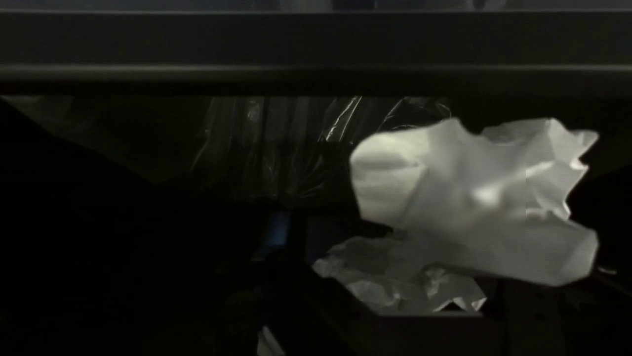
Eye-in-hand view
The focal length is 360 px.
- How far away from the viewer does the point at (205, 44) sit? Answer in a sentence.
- The distance from the camera to the point at (205, 44) is 109 mm.
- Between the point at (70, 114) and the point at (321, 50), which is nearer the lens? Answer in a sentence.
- Of the point at (70, 114) and the point at (321, 50), the one nearer the lens is the point at (321, 50).
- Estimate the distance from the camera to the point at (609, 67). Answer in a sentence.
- Relative to the camera, the point at (609, 67) sits at a depth of 104 mm.
